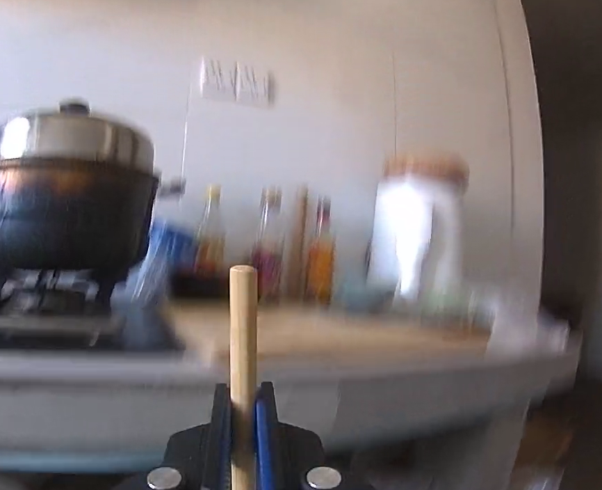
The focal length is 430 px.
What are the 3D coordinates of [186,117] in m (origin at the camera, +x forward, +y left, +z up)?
(0.890, 0.244, 0.286)

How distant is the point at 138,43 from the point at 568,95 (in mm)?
4661

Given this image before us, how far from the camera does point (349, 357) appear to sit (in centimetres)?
44.4

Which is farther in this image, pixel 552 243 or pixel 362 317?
pixel 552 243

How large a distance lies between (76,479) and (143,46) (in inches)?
35.04

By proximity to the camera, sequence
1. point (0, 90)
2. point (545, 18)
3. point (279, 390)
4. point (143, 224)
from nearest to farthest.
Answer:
point (279, 390) < point (143, 224) < point (0, 90) < point (545, 18)

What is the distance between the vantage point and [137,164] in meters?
0.519

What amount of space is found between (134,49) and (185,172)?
0.316 metres

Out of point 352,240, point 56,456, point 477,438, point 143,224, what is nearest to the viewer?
point 56,456

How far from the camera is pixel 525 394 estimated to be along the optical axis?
1.948 feet

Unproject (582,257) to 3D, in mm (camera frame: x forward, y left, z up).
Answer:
(3969, -3116, -39)

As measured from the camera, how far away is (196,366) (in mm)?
370

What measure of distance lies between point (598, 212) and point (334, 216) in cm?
417.2

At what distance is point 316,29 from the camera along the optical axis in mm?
1051

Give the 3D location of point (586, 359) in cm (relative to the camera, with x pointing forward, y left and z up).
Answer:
(376.9, -315.4, -111.1)

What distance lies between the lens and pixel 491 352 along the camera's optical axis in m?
0.560

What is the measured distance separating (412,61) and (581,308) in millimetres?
4047

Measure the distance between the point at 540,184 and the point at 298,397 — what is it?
5.128ft

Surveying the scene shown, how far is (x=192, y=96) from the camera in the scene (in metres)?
0.899

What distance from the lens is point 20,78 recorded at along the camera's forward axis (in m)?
0.722

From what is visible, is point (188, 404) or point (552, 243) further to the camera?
point (552, 243)

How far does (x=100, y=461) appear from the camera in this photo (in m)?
0.331

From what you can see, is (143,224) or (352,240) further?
(352,240)
